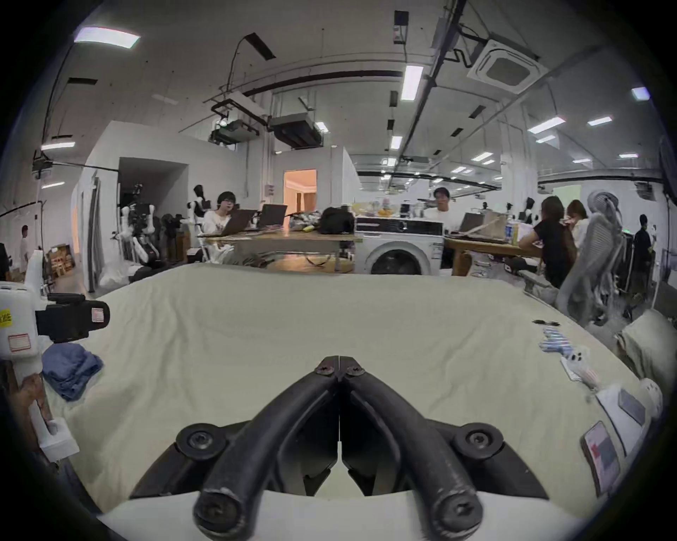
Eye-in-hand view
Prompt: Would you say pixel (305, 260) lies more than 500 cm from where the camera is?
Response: Nope.

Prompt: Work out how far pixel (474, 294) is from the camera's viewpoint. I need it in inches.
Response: Approx. 27.1 in.

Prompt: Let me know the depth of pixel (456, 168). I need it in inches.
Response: Approx. 264.0 in.

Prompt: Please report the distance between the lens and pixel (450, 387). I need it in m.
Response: Approx. 0.274 m.

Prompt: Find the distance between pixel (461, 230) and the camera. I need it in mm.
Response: Approx. 1426 mm.

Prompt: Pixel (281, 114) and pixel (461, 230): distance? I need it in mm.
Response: Approx. 6548 mm.

